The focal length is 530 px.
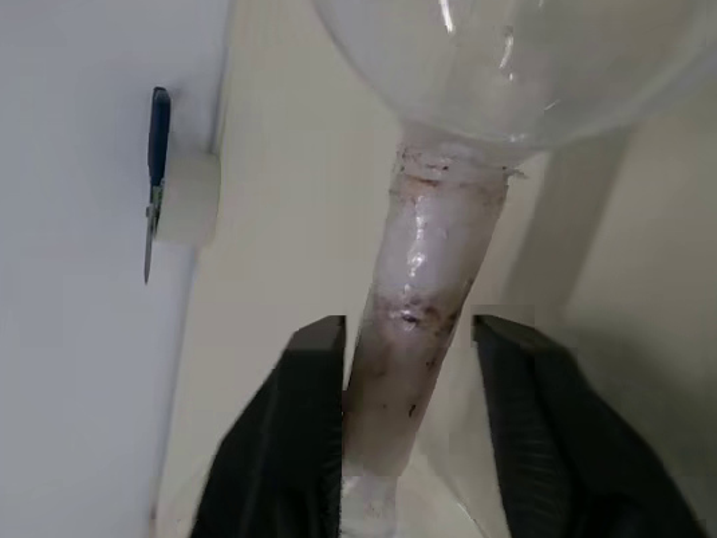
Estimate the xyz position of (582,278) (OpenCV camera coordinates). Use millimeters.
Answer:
(43, 2, 101)

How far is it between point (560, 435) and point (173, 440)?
1.947ft

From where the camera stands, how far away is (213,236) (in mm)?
456

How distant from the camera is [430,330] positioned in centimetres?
8.9

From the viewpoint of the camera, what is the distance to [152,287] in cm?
52.9

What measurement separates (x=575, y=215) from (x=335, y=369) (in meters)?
0.058

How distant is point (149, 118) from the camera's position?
0.465 metres

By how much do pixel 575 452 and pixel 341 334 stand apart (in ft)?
0.130

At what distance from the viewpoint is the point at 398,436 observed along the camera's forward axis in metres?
0.098

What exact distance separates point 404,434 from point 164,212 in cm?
37.8

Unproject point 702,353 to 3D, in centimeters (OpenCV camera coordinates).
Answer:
(5.2, 1.3, 7.9)

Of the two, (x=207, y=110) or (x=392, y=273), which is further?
(x=207, y=110)

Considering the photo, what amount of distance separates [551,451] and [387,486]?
46 millimetres

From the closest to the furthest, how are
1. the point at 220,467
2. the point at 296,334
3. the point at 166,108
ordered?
the point at 220,467
the point at 296,334
the point at 166,108

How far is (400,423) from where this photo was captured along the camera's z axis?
96 millimetres

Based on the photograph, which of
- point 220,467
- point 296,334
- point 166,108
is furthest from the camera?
point 166,108

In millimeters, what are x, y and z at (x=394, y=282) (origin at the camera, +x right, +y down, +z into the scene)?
(6, 2, 89)

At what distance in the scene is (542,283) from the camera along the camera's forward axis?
0.109m

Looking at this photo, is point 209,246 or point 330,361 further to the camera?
point 209,246

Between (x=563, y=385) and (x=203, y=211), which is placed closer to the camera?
(x=563, y=385)

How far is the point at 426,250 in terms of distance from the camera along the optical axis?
0.086 meters

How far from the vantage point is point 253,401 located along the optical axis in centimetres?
7.3
